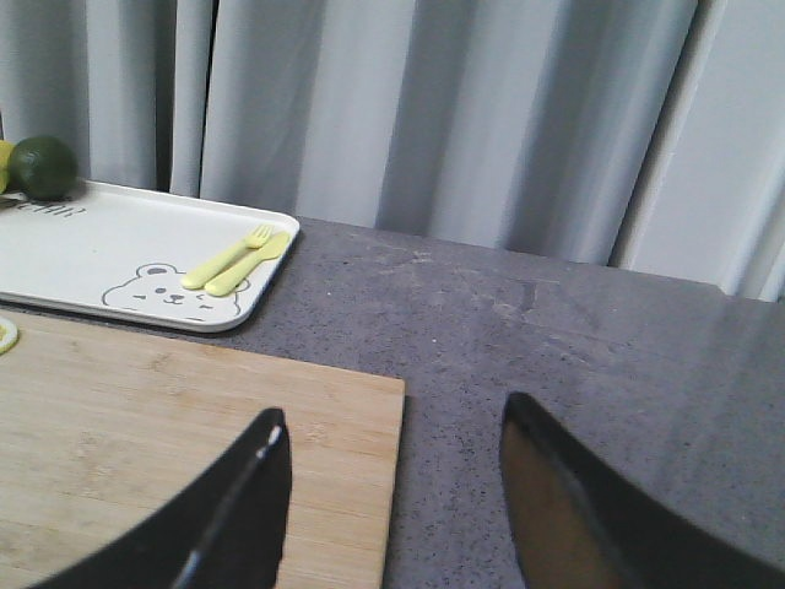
1. What distance is the wooden cutting board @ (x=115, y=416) from the robot's fingertips? Report lengths in cm.
The wooden cutting board is 31.1cm away.
